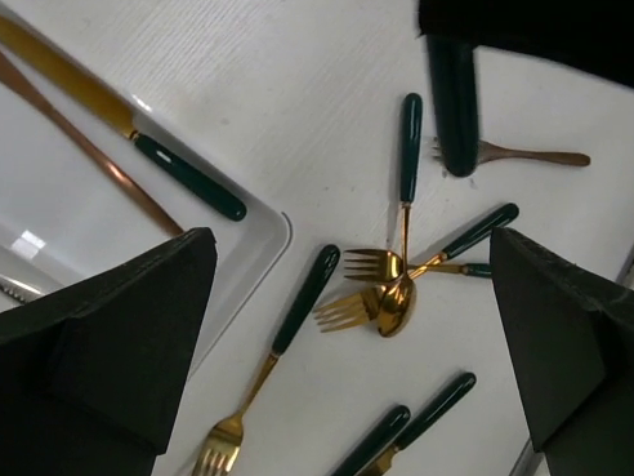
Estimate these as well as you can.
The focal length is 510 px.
Input: Mirror this picture across its horizontal midline: is the dark green handle at [191, 177] now left or right of centre?
Output: Left.
Input: Would turning the camera to the left make the tray at [36, 209] drift toward the edge of the frame?
Output: No.
